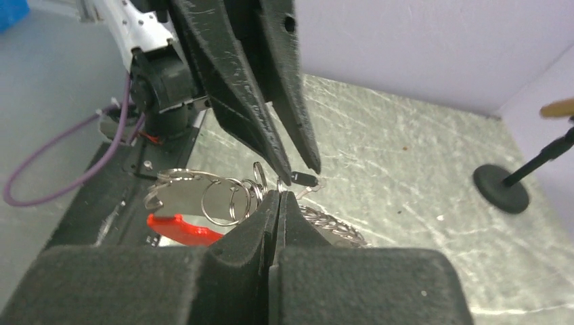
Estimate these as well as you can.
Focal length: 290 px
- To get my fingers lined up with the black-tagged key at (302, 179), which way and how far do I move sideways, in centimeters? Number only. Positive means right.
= 2.1
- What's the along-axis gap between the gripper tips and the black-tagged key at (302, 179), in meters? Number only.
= 0.210
